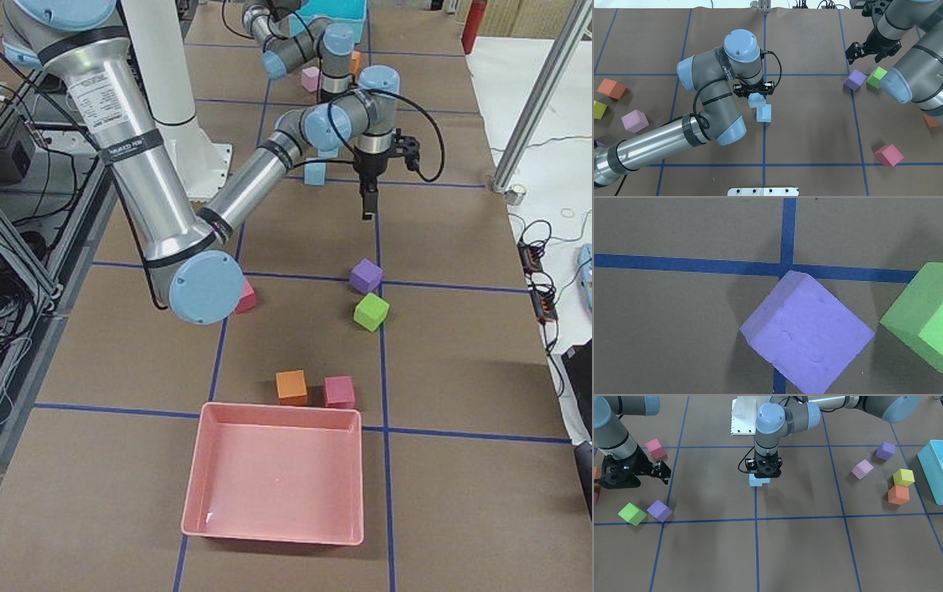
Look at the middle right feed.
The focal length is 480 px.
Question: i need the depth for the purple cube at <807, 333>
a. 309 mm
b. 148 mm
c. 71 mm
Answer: a. 309 mm

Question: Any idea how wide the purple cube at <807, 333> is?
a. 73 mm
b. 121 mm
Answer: a. 73 mm

